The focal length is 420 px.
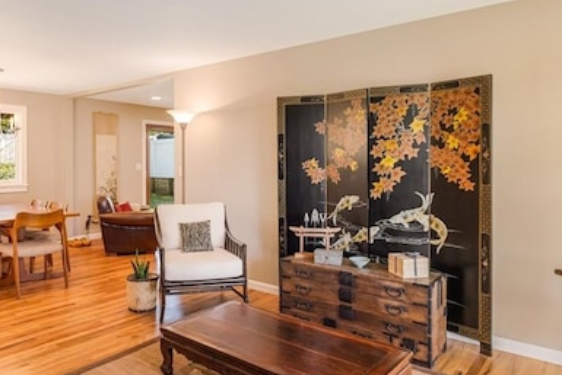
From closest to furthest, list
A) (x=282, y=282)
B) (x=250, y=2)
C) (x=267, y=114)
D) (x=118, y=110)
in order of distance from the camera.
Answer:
(x=250, y=2), (x=282, y=282), (x=267, y=114), (x=118, y=110)

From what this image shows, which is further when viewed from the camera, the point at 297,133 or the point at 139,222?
the point at 139,222

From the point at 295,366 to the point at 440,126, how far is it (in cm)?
216

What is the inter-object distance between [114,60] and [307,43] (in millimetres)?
2127

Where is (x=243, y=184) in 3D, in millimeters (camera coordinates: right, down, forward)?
(-442, -44, 4566)

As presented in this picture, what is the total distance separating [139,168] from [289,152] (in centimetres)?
459

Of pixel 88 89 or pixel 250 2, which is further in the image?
pixel 88 89

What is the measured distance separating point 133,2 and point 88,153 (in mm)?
4748

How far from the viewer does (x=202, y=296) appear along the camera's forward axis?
421 centimetres

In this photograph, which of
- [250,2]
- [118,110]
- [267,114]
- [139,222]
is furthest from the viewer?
[118,110]

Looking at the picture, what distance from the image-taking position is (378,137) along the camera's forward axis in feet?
11.9

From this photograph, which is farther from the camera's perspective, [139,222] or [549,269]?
[139,222]

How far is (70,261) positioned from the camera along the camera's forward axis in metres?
5.38

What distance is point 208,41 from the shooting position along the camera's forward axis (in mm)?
3799

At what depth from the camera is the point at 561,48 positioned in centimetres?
300

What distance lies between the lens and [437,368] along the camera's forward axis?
9.85 feet

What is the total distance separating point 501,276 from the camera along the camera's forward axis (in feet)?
10.9

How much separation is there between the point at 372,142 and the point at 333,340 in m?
1.77

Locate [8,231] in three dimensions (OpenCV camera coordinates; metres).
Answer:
(-2.97, 0.48, 4.19)

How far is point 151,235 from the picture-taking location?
19.2 ft

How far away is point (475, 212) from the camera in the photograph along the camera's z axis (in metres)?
3.29

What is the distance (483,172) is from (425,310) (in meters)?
1.06

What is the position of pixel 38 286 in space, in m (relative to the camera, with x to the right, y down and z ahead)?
(-2.61, 1.06, 4.25)
